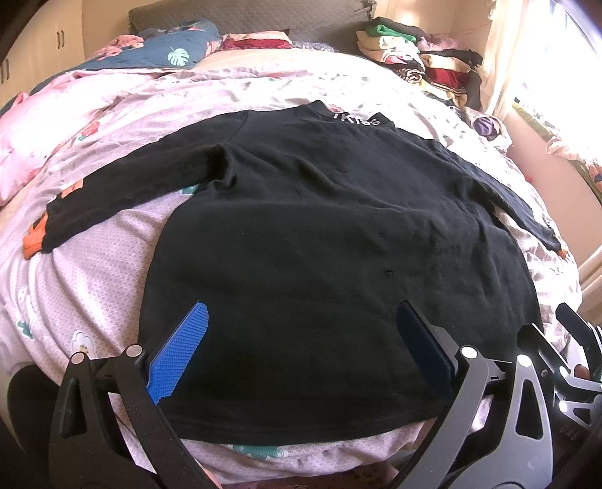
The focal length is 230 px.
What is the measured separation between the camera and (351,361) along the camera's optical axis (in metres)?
0.141

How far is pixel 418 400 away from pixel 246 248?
179 mm

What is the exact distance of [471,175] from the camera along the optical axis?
0.324 m

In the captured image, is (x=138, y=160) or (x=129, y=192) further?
(x=138, y=160)

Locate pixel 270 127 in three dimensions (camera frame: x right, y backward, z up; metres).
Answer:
(-0.043, -0.306, 0.163)

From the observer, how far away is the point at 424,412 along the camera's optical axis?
4.66 inches

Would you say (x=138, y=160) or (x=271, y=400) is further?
(x=138, y=160)

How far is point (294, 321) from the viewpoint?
0.506ft

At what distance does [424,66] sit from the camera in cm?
117.1

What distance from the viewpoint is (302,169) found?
259 mm

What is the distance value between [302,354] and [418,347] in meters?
0.083

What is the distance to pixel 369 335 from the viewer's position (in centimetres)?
15.3

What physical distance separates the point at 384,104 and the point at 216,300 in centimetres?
60.0

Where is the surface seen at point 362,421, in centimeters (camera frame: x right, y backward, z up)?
(4.1, -11.6, -12.1)

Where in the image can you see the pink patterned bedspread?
(94, 263)

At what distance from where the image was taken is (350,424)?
0.115 m

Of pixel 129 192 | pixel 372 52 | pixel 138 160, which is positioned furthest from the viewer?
pixel 372 52

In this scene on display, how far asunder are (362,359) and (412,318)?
7.0cm
